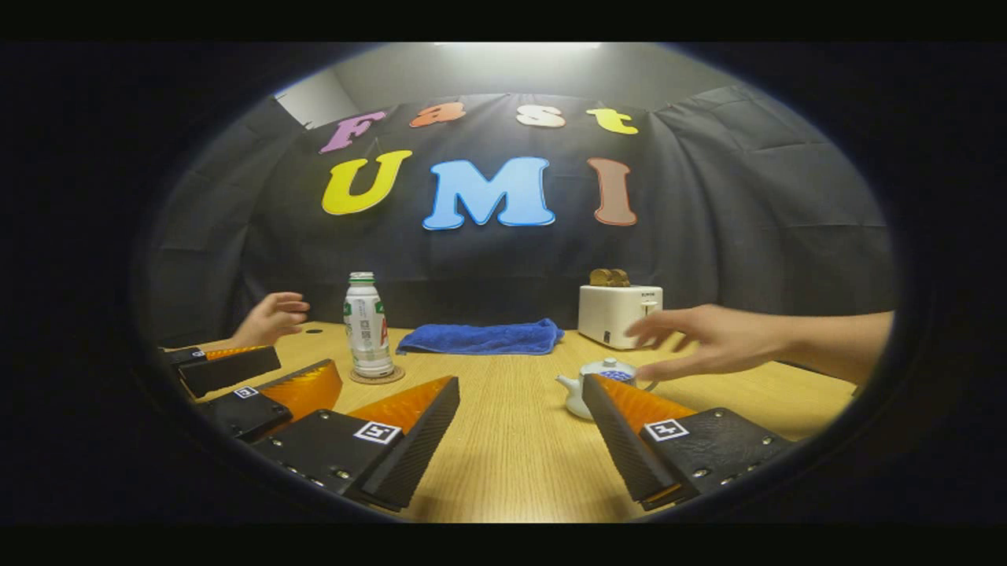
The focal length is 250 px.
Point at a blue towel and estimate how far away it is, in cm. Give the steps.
Position in the image: (445, 339)
Edges: (405, 336), (562, 336)
Span in the image = 562 − 405 = 157 px
Real span ≈ 35.2 cm
Depth = focal length × real span / span in the image = 250 × 35.2 / 157 = 56.1 cm
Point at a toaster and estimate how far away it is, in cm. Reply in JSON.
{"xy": [614, 307], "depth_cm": 49.1}
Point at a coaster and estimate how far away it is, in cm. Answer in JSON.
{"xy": [396, 376], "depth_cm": 35.7}
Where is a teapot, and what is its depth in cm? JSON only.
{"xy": [610, 368], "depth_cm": 23.8}
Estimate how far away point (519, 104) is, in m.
0.819
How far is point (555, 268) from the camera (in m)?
0.704
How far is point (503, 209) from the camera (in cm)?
68.3
